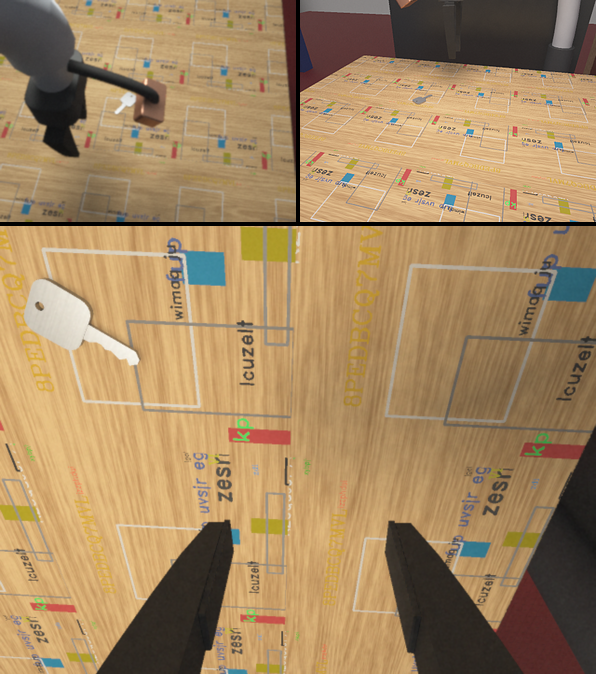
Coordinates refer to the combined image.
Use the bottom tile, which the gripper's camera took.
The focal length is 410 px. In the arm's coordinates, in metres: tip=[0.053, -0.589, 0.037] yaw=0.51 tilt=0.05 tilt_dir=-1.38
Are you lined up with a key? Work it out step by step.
Key: at (69, 321)
Going straight down, the gripper lands at: (311, 433)
Error right in the picture ~ -0.112 m
Error up in the picture ~ 0.060 m
Picture right, in the arm's axes = (cos(yaw), sin(yaw)) = (cos(0.51), sin(0.51)) = (0.873, 0.488)
Picture up, in the arm's axes = (-sin(yaw), cos(yaw)) = (-0.488, 0.873)
Move = error right * picture right + error up * picture up = -0.112 * (0.873, 0.488) + 0.060 * (-0.488, 0.873) = (-0.127, -0.002) m
Target = tip + move = (0.053, -0.589) + (-0.127, -0.002) = (-0.074, -0.591) m
Distance to move = sqrt((-0.127)**2 + (-0.002)**2) = 0.127 m
Lined up (within 0.02 m)? 0.127 >= 0.02, so no
